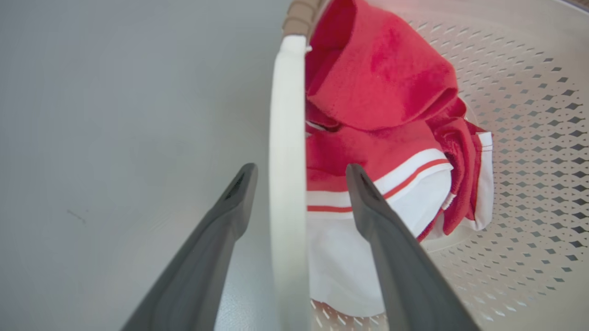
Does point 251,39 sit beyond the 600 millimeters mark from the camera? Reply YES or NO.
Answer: NO
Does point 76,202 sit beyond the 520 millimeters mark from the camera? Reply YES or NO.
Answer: NO
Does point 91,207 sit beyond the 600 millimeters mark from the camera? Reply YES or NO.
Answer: NO
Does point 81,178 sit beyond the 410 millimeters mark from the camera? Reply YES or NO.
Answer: NO
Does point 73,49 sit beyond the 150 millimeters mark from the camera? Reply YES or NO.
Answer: YES
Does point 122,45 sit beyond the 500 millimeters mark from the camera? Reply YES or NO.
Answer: NO
